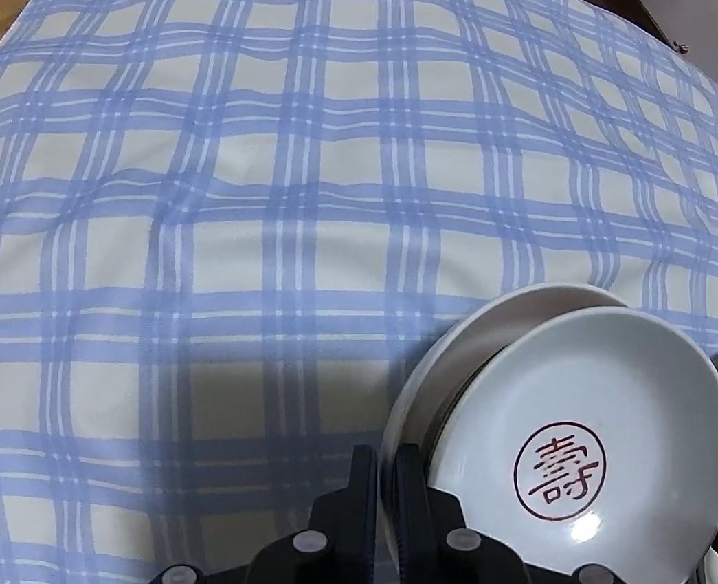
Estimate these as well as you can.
Input: Using depth, how far is the spot at (571, 502) from the spot at (563, 155) (inches)? No need to be exact.
Output: Around 7 in.
Input: depth of the spot at (289, 358)
Measure in inches. No need to be exact.
Output: It's roughly 6 in from the lens.
Input: What is the depth value of the spot at (563, 155) (inches)? No need to be exact.
Output: Depth: 8 in.
Input: Depth ordering question: the spot at (561, 243) in front of the spot at (571, 502) relative to the camera? Return a boolean.
Output: false
Input: Find the real distance, not the image one, between the spot at (175, 348) and the spot at (561, 243). Measure in inches. No need to be exact.
Output: 7 in
